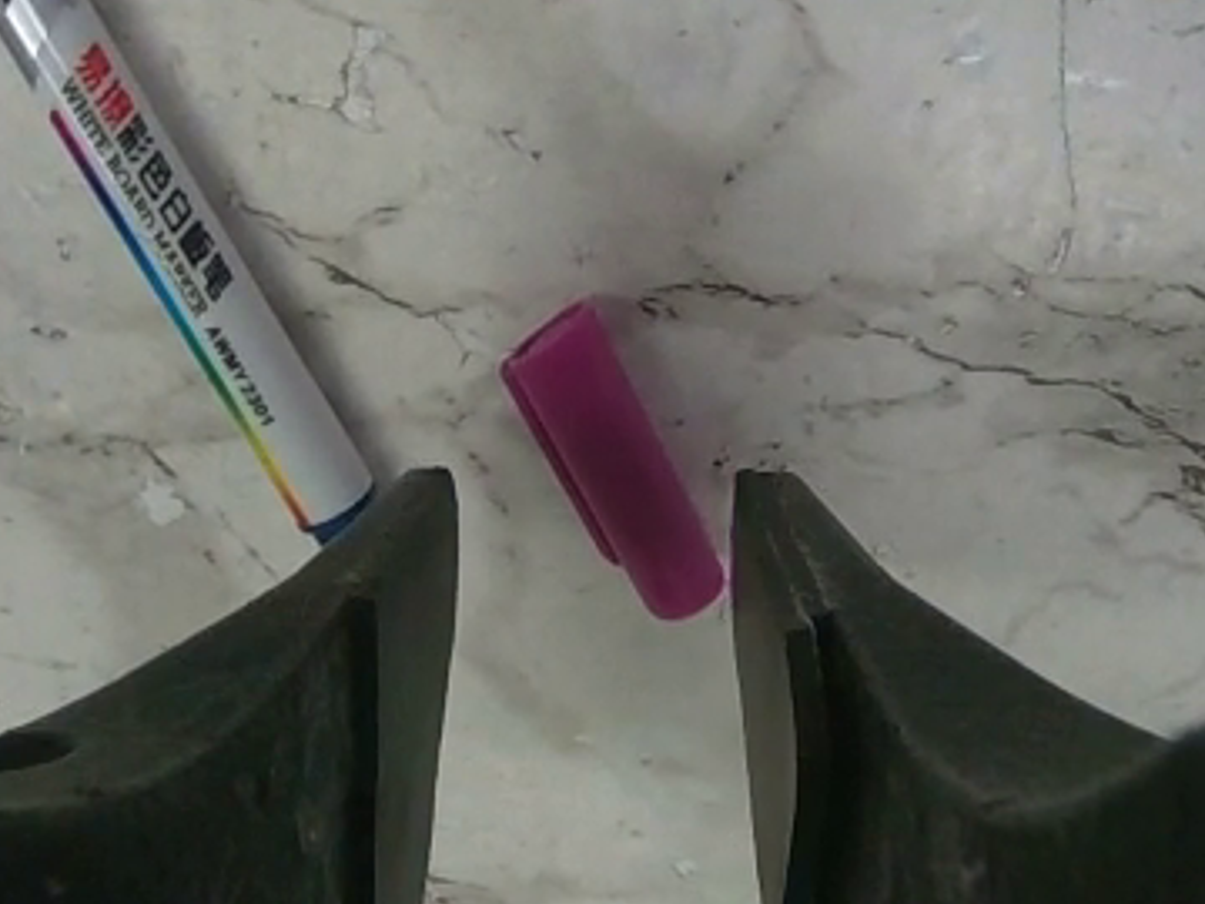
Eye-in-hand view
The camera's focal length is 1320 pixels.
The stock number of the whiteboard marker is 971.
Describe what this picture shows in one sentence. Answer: A magenta pen cap lies on a pale, marble-patterned surface between two dark gripper jaws, with a white whiteboard marker to the left.
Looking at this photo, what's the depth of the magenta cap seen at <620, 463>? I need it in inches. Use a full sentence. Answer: The magenta cap seen at <620, 463> has a depth from the camera of 6.2 inches.
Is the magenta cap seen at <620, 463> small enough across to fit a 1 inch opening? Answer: Yes.
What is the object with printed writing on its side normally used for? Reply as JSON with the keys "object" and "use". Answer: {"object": "whiteboard marker", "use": "writing or drawing on a whiteboard"}
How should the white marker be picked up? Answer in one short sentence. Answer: Grip it gently across the middle of its barrel, with one jaw on each long side.
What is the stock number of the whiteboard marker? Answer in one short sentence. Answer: The whiteboard marker's stock number is 971.
